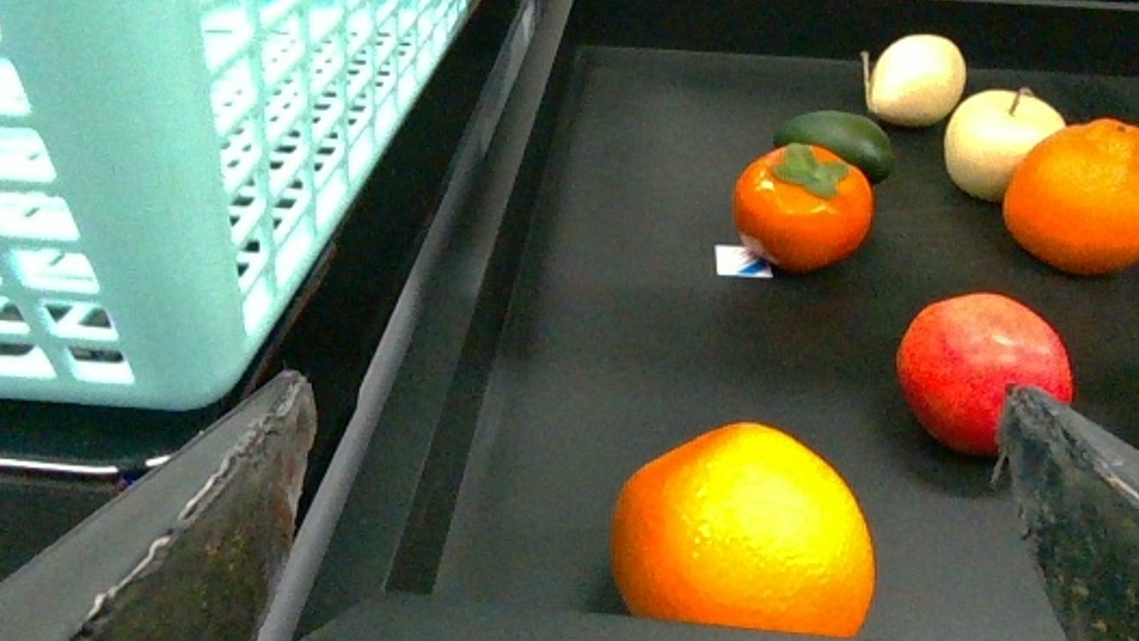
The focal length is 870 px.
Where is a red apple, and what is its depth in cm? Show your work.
Position in the image: (975, 345)
Edge pixels: (914, 415), (1043, 320)
Apparent size = sqrt((1043 - 914)**2 + (415 - 320)**2) = 160 px
True size ~ 7.6 cm
Distance = focal length * true size / apparent size = 870 * 7.6 / 160 = 41.3 cm
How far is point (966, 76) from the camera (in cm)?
84.8
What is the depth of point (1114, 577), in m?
0.081
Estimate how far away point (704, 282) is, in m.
0.580
